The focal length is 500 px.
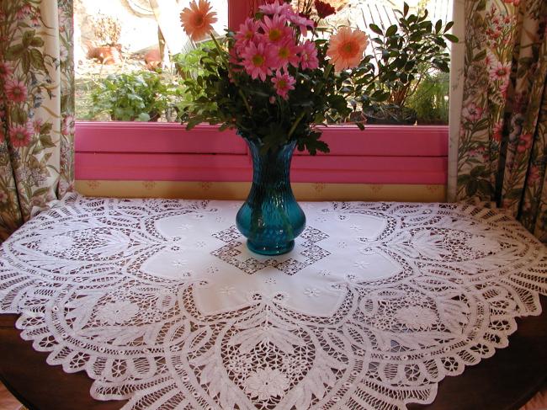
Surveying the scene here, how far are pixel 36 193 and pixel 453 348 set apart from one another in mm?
1160

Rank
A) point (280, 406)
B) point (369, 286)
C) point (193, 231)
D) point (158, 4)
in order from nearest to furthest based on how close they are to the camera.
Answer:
point (280, 406) → point (369, 286) → point (193, 231) → point (158, 4)

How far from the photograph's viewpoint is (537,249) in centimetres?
118

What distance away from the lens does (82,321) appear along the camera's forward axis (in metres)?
0.93

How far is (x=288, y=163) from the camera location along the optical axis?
112cm

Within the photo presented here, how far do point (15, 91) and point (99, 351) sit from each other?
838mm

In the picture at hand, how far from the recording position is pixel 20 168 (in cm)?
139

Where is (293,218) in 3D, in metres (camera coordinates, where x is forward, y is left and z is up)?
(1.15, -0.05, -0.03)

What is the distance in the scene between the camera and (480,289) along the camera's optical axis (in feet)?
3.42

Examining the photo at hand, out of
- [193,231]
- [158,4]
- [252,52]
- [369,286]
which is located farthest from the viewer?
[158,4]

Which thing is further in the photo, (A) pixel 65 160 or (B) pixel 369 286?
(A) pixel 65 160

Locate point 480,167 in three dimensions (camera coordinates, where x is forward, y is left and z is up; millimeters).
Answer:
(1456, -603, 108)

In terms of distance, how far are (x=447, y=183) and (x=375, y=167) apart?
0.22 meters

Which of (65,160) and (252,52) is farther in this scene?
(65,160)

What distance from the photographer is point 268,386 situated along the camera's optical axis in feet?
2.54

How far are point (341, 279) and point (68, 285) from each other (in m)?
0.57

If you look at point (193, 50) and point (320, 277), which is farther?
point (193, 50)

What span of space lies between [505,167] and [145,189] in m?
1.08

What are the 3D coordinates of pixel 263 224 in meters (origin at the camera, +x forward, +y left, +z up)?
(1.14, 0.02, -0.04)

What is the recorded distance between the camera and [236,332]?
90cm

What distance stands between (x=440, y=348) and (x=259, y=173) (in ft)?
1.70

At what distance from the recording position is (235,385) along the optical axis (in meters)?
0.78

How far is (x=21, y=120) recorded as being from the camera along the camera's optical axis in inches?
53.6
